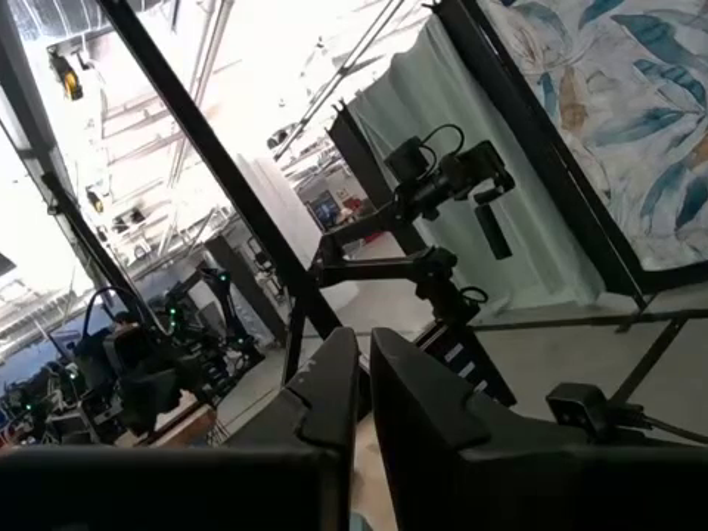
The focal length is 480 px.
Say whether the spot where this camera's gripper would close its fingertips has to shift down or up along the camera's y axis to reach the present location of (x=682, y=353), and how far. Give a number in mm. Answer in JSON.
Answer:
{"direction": "down", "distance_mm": 335}

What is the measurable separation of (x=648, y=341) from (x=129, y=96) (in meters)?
4.090

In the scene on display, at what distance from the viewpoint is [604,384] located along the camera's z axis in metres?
2.084

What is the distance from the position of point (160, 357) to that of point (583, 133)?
2.150m

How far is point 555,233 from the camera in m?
2.647

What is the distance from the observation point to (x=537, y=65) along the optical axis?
2175mm

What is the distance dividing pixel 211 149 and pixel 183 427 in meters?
1.262

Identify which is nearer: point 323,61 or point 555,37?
point 555,37

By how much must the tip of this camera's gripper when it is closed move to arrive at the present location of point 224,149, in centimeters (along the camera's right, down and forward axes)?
(-21.9, -21.2, 67.4)

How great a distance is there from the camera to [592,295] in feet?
8.761

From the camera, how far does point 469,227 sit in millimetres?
3302

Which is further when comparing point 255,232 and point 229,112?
point 229,112

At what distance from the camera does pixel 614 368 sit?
84.74 inches

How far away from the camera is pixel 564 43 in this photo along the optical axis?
2.063 meters

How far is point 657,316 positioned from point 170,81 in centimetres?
238.7

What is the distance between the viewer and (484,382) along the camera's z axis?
3.052 feet

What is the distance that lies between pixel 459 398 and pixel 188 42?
13.901 ft

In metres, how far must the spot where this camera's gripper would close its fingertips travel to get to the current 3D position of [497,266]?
3.352

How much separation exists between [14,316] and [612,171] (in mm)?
5274

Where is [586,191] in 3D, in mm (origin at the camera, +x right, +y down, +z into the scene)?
(1114, -358, 2357)

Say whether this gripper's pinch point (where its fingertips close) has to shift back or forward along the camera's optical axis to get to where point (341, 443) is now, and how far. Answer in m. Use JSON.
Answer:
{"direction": "back", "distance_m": 0.051}

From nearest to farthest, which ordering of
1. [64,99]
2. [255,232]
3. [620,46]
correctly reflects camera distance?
[255,232] → [620,46] → [64,99]

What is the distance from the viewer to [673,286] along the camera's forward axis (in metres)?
2.341

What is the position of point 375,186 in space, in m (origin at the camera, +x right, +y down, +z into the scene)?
(0.153, -0.590, 3.608)

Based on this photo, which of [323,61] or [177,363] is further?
[323,61]

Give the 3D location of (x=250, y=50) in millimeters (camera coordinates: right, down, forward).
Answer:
(-881, -1804, 3977)

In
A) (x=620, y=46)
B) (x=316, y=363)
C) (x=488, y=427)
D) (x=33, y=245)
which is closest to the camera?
(x=488, y=427)
